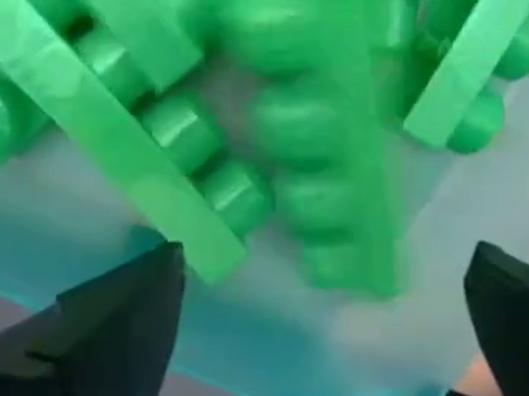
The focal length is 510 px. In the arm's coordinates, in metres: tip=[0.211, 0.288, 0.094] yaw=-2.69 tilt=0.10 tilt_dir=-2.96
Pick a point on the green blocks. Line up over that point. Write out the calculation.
Green blocks: at (295, 125)
Where the gripper would land: (303, 176)
Offset right in the image ≈ -0.004 m
Offset up in the image ≈ 0.017 m
Image right, in the arm's axes = (cos(yaw), sin(yaw)) = (cos(-2.69), sin(-2.69)) = (-0.900, -0.436)
Image up, in the arm's axes = (-sin(yaw), cos(yaw)) = (0.436, -0.900)
Move = offset right × image right + offset up × image up = -0.004 × (-0.900, -0.436) + 0.017 × (0.436, -0.900) = (0.011, -0.014) m
New position = tip + move = (0.211, 0.288) + (0.011, -0.014) = (0.222, 0.274) m
Length of the move = √(0.011² + (-0.014)²) = 0.018 m
Already lined up (within 0.02 m)? 0.018 < 0.02, so yes
